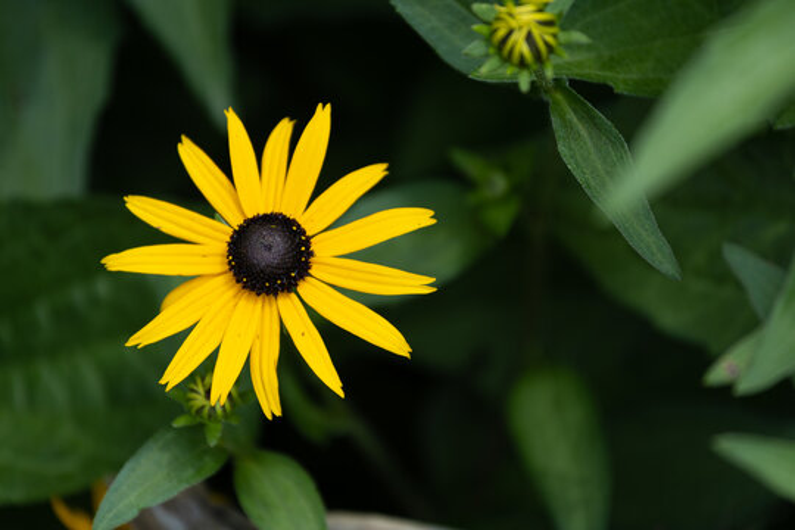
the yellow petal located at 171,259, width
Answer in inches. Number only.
0.2
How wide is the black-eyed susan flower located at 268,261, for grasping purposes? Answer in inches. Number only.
2.3
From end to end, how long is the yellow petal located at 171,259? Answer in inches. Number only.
0.9
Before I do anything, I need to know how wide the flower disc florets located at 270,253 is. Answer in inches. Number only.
0.6
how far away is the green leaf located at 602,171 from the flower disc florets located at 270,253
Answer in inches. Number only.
2.5
